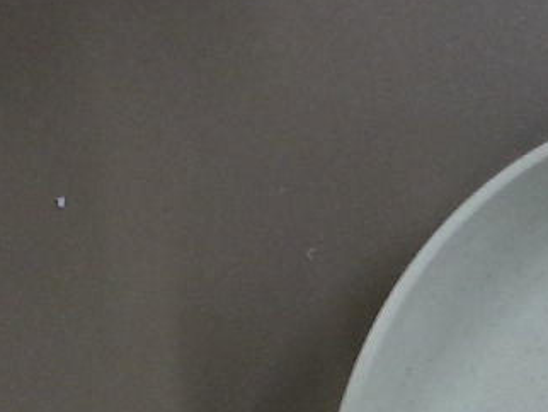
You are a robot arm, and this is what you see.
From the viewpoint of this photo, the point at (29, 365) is 0.177 metres away.
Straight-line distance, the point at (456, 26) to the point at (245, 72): 0.055 metres.
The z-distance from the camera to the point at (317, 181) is 0.193 metres.
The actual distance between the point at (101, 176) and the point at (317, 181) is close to 0.051 metres.
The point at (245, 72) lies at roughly 0.194 metres from the camera.
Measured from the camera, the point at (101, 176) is 0.186 metres away.
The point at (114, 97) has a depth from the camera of 0.189 metres.
